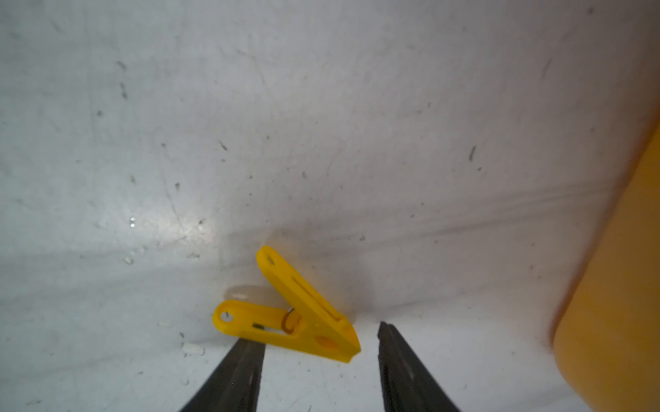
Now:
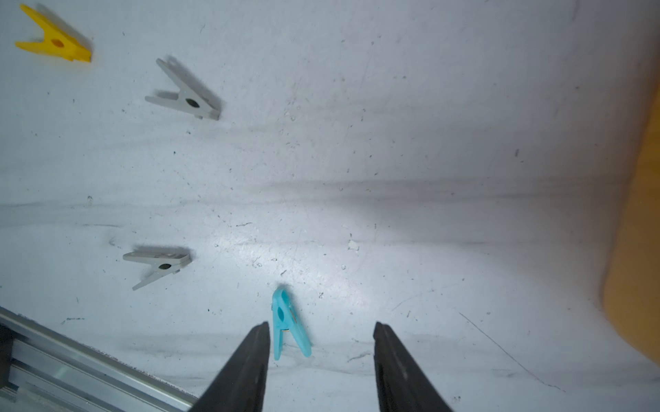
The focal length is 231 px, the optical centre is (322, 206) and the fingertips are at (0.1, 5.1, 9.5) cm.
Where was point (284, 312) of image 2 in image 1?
out of view
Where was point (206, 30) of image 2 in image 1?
out of view
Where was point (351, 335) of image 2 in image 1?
out of view
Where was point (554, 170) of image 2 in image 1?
[525, 180]
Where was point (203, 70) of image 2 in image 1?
out of view
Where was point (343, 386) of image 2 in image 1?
out of view
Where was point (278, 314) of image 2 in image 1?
out of view
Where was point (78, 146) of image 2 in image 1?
out of view
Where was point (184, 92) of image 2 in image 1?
out of view
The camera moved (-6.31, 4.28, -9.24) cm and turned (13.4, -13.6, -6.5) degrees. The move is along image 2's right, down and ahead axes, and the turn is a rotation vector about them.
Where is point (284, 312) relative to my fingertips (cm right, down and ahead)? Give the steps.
In image 1: out of view, so can't triangulate
Depth ≈ 18.5 cm
Right of the camera ≈ -3.1 cm
Down from the camera ≈ 7.9 cm
From the fingertips = (right, down, depth) − fingertips = (-3.1, 7.9, 18.5) − (0.1, 5.1, 9.5) = (-3.2, 2.8, 9.0) cm
Between the fingers? no
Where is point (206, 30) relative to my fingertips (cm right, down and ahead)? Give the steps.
In image 1: out of view, so can't triangulate
Depth ≈ 17.3 cm
Right of the camera ≈ -8.7 cm
Down from the camera ≈ -12.3 cm
From the fingertips = (right, down, depth) − fingertips = (-8.7, -12.3, 17.3) − (0.1, 5.1, 9.5) = (-8.8, -17.4, 7.8) cm
Between the fingers? no
